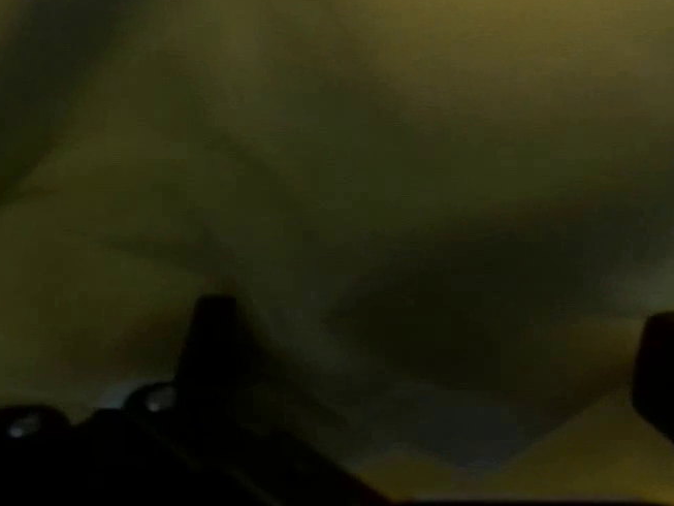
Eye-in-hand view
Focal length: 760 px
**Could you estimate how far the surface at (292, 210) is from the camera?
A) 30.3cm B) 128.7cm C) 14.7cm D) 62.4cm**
C)

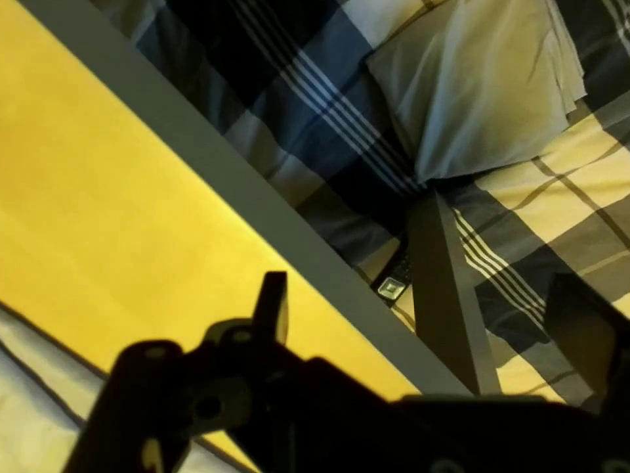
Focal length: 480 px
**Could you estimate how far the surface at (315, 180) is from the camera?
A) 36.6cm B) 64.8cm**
B)

